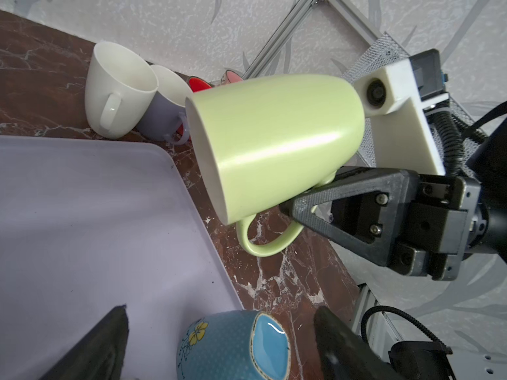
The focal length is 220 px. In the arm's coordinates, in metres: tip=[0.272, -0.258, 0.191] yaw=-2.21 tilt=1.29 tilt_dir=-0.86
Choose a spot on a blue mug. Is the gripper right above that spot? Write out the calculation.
Blue mug: pixel (233, 352)
Where the gripper would land: (100, 372)
Offset right in the image ≈ 0.083 m
Offset up in the image ≈ 0.011 m
Image right, in the arm's axes = (cos(yaw), sin(yaw)) = (cos(-2.21), sin(-2.21)) = (-0.597, -0.803)
Image up, in the arm's axes = (-sin(yaw), cos(yaw)) = (0.803, -0.597)
Move = offset right * image right + offset up * image up = 0.083 * (-0.597, -0.803) + 0.011 * (0.803, -0.597) = (-0.041, -0.073) m
New position = tip + move = (0.272, -0.258) + (-0.041, -0.073) = (0.231, -0.331) m
Length of the move = sqrt((-0.041)^2 + (-0.073)^2) = 0.084 m
Lined up (within 0.02 m)? 0.084 >= 0.02, so no
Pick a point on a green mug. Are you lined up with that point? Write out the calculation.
Green mug: pixel (277, 142)
Where the gripper would land: (100, 372)
Offset right in the image ≈ -0.002 m
Offset up in the image ≈ 0.065 m
Image right, in the arm's axes = (cos(yaw), sin(yaw)) = (cos(-2.21), sin(-2.21)) = (-0.597, -0.803)
Image up, in the arm's axes = (-sin(yaw), cos(yaw)) = (0.803, -0.597)
Move = offset right * image right + offset up * image up = -0.002 * (-0.597, -0.803) + 0.065 * (0.803, -0.597) = (0.053, -0.037) m
New position = tip + move = (0.272, -0.258) + (0.053, -0.037) = (0.325, -0.295) m
Length of the move = sqrt(0.053^2 + (-0.037)^2) = 0.065 m
Lined up (within 0.02 m)? 0.065 >= 0.02, so no
